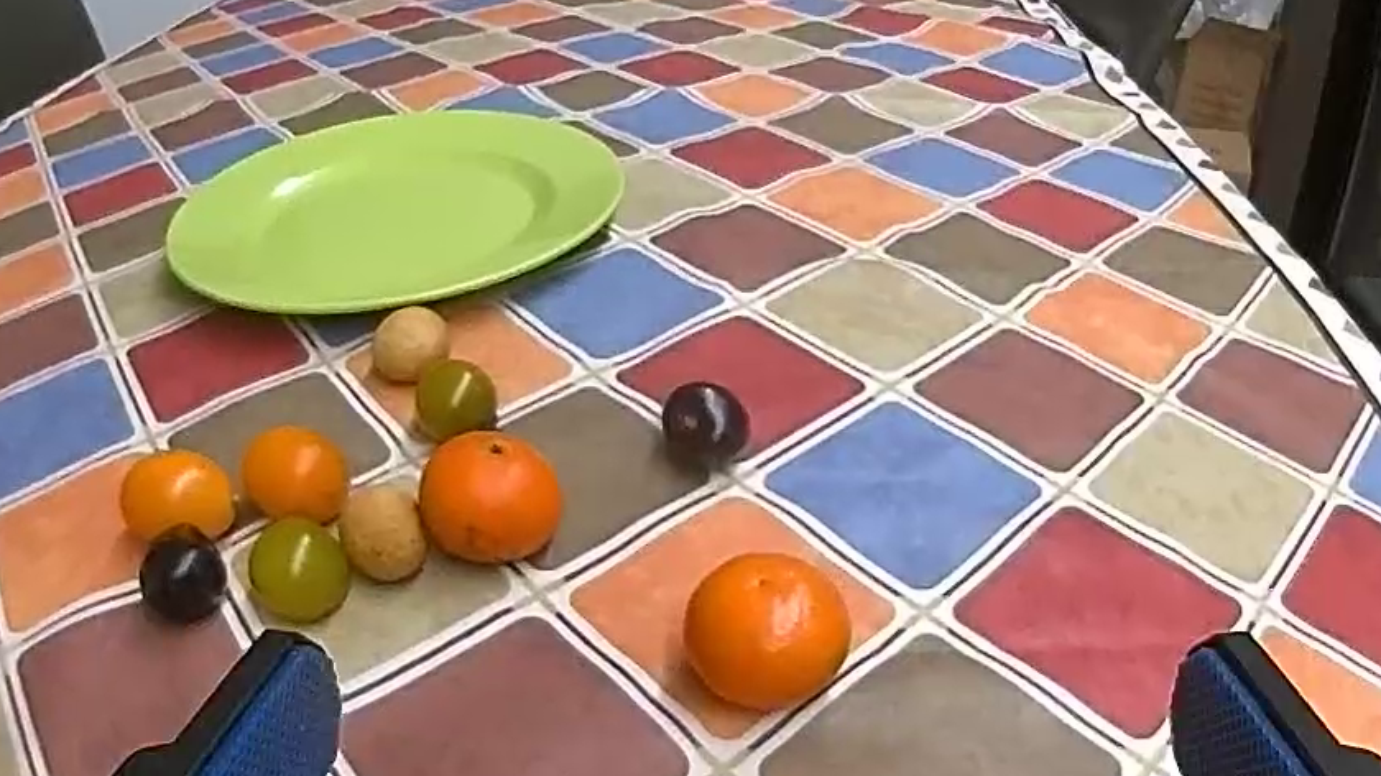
Do you think the tan fruit at pixel (380, 526) or the green plate is closer to the camera?
Answer: the tan fruit
I'm about to grab the larger orange at pixel (763, 623). How wide is it in millimetres?
Answer: 39 mm
Next, the distance between the tan fruit at pixel (380, 526) and the larger orange at pixel (763, 623). Answer in millimetres.
Answer: 109 mm
